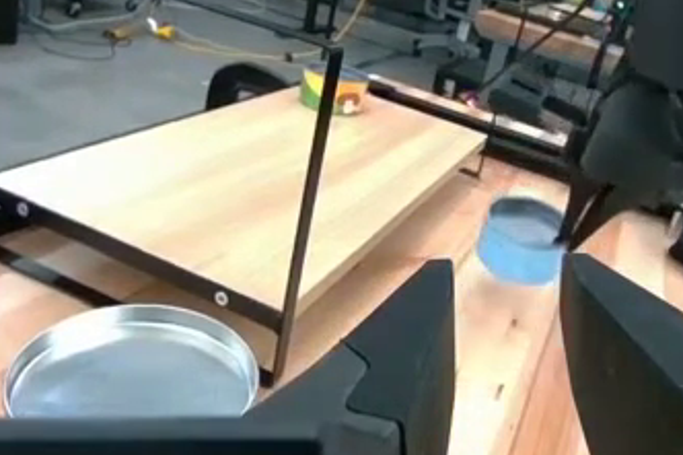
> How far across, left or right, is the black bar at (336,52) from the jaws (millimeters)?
left by 57
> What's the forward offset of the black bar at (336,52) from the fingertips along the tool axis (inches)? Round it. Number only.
7
